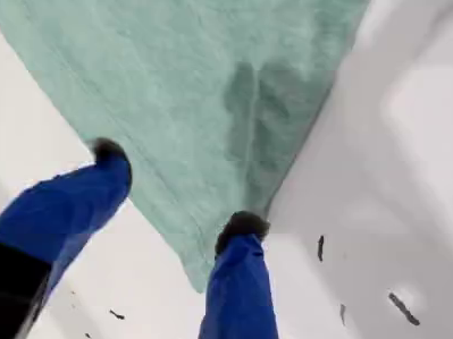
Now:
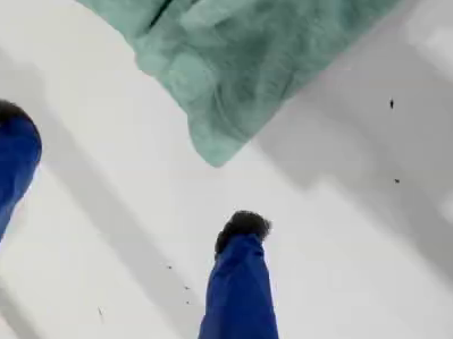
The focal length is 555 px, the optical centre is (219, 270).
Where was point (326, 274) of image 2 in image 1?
[177, 278]
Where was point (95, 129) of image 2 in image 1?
[4, 150]
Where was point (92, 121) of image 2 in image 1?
[2, 143]
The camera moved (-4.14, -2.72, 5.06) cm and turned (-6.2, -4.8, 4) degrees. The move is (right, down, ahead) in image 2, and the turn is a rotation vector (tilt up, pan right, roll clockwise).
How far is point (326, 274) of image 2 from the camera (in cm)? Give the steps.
In image 1: (177, 278)
Lens distortion: small
Without the rotation = (177, 278) rotated by (6.2, 4.8, -4) degrees = (222, 219)
Disparity in x = 222 - 326 = -104 px
Pixels from centre = 222 - 219 = 3 px
Depth = (focal length · move right - pixels from centre · move ahead) / disparity = (555 · (-4.14) - 3 · 5.06) / (-104) = (-2297.7 - 15.18) / (-104) = -2312.88 / (-104) = 22.2 cm
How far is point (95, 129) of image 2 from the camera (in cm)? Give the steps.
In image 1: (4, 150)
Lens distortion: small
Without the rotation = (4, 150) rotated by (6.2, 4.8, -4) degrees = (41, 104)
Disparity in x = 41 - 95 = -54 px
Pixels from centre = 41 - 219 = -178 px
Depth = (focal length · move right - pixels from centre · move ahead) / disparity = (555 · (-4.14) - (-178) · 5.06) / (-54) = (-2297.7 - (-900.68)) / (-54) = -1397.02 / (-54) = 25.9 cm
